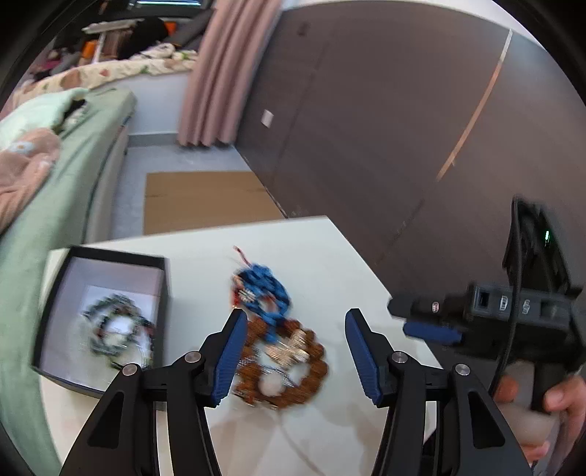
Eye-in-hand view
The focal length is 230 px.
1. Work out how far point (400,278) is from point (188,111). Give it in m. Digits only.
1.436
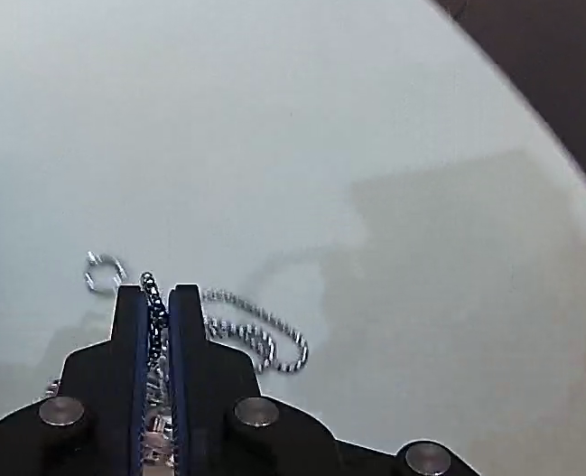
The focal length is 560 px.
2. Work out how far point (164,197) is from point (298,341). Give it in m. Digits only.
0.065
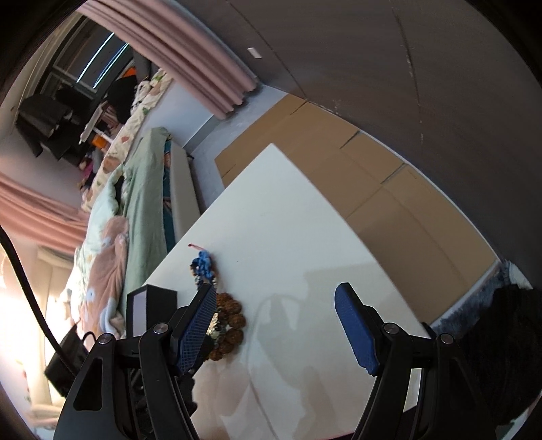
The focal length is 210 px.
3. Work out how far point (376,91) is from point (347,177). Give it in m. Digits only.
0.336
